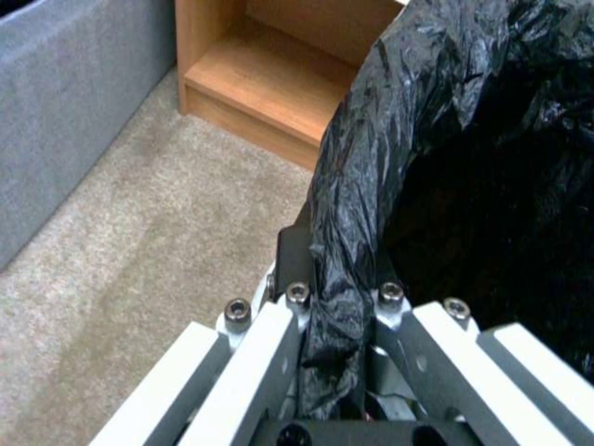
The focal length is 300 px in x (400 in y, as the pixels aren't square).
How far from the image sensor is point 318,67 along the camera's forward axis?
0.729m

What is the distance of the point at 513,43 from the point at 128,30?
56.3 cm

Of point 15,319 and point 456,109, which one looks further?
point 15,319

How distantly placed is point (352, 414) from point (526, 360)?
0.146 feet

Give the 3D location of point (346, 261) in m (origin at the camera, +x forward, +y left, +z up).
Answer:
(0.095, -0.016, -0.009)

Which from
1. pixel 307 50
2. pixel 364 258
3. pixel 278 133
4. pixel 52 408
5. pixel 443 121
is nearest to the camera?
pixel 364 258

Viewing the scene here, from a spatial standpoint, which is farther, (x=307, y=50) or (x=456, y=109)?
(x=307, y=50)

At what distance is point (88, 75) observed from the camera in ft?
1.440

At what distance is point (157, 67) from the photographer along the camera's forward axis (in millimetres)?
628

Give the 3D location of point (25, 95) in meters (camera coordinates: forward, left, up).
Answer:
(0.351, 0.316, 0.111)

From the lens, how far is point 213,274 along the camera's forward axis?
45.5 cm

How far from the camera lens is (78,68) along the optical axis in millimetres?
418

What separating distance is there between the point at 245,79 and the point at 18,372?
498mm

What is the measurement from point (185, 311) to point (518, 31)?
40.8cm

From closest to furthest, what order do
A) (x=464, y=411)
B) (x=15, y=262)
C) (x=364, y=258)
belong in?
1. (x=464, y=411)
2. (x=364, y=258)
3. (x=15, y=262)

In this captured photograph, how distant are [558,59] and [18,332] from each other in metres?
0.517

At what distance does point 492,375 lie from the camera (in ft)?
0.216

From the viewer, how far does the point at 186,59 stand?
22.63 inches

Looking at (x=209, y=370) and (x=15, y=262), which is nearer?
(x=209, y=370)

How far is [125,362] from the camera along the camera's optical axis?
36.4 centimetres

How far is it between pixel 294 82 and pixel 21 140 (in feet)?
1.553

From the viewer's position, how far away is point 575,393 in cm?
6.4

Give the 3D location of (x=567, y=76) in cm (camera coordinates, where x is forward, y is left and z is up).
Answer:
(13.8, -12.5, 5.0)
